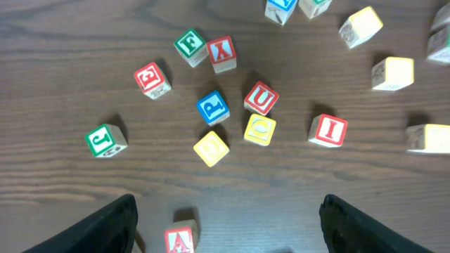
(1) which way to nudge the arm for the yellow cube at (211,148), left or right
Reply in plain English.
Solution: For the yellow cube at (211,148), it's left.
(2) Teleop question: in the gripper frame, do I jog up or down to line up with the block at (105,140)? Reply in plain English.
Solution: To aim directly at the block at (105,140), the end effector must shift, in its own frame, down.
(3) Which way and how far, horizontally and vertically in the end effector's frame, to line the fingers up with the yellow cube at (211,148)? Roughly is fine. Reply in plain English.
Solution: To center the yellow cube at (211,148) on the tool axis, the gripper moves 0.02 m to the left and 0.06 m down.
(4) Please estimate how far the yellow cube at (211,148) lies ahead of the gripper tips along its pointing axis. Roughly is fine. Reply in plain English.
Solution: Something like 0.15 m.
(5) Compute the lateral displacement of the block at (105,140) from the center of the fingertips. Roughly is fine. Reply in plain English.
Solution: For the block at (105,140): 0.14 m to the left.
